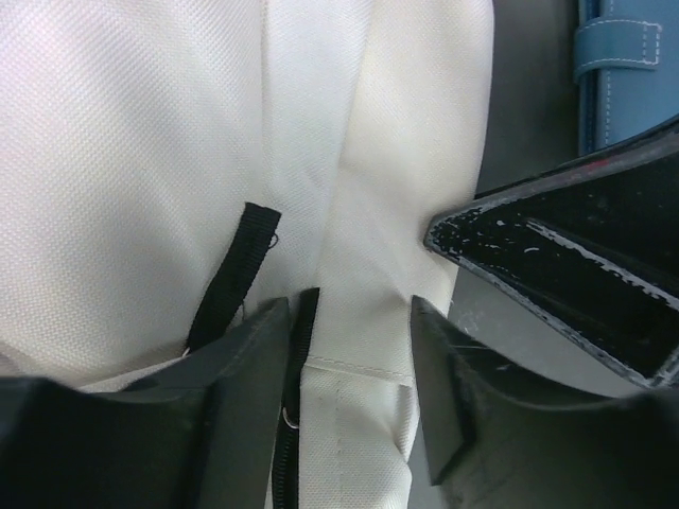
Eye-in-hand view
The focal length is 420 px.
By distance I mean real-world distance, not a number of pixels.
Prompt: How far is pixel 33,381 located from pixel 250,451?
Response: 6.5 cm

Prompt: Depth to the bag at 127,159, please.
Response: 10.0 cm

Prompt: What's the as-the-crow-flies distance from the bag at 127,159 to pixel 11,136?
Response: 2.2 cm

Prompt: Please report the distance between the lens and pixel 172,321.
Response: 11.7 cm

